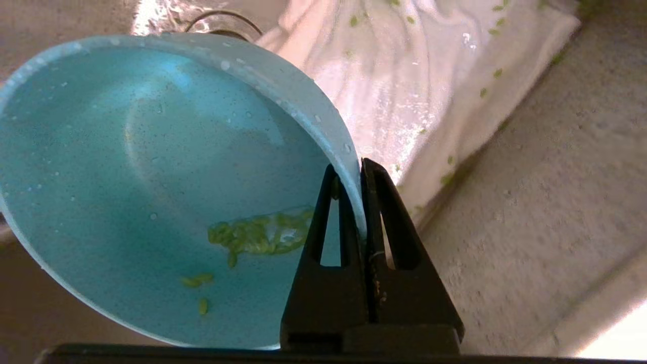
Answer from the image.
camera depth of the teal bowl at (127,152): 15 centimeters.
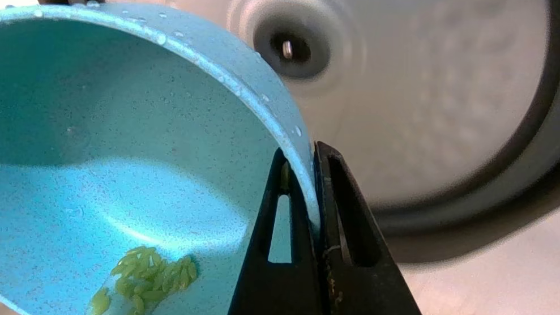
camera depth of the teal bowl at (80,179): 17 centimeters.
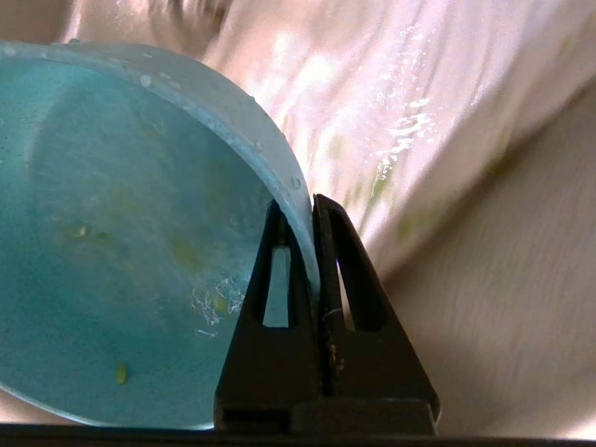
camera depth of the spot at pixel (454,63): 32 centimeters.
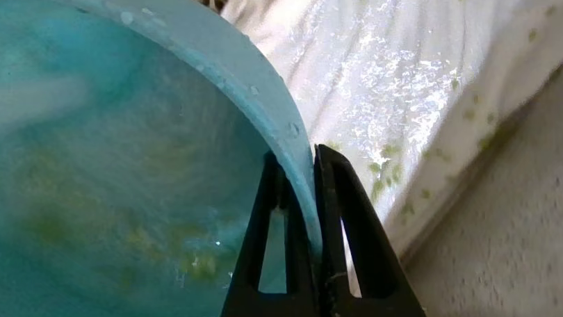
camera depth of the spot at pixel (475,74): 37 centimeters.
